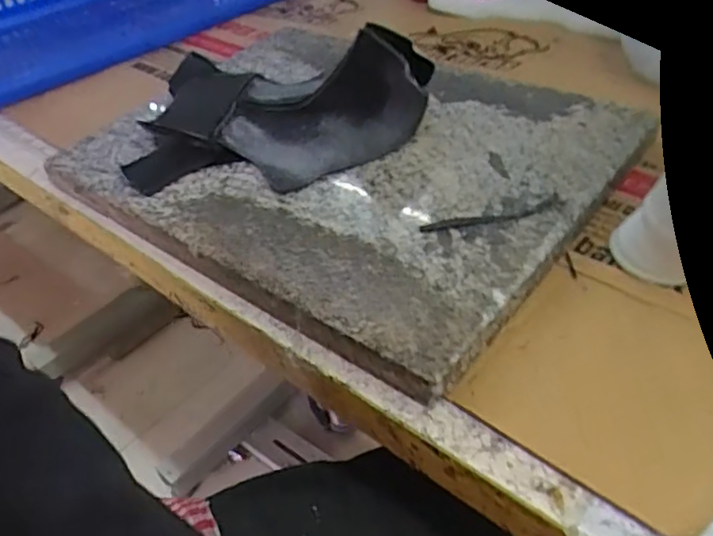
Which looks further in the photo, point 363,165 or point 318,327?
point 363,165

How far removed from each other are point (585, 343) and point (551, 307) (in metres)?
0.030

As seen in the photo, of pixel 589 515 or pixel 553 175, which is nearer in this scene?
pixel 589 515

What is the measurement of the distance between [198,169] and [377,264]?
182mm

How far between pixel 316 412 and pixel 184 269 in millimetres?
777

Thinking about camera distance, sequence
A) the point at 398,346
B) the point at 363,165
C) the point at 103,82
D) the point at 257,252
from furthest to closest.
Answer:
1. the point at 103,82
2. the point at 363,165
3. the point at 257,252
4. the point at 398,346

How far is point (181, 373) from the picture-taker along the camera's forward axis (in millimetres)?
1330

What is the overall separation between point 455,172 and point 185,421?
38.56 inches

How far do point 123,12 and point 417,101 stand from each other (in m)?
0.594

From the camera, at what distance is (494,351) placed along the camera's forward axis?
0.343m

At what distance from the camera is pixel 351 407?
352 millimetres

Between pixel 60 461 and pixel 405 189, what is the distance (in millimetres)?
267

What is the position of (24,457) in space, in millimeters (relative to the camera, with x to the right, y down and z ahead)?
(-141, 80, 262)

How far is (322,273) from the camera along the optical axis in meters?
0.372

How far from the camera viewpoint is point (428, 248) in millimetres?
377

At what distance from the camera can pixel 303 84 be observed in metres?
0.569

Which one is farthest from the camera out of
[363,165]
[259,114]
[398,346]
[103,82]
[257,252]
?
[103,82]

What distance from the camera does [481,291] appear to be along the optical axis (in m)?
0.348

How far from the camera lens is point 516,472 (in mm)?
295

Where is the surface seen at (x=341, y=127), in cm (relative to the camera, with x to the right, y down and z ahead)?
(-1.2, -11.1, 48.4)

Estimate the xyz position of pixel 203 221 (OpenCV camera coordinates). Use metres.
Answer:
(-0.107, -0.032, 0.428)

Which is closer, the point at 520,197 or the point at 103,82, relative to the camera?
the point at 520,197

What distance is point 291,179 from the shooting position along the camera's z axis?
44.7 centimetres
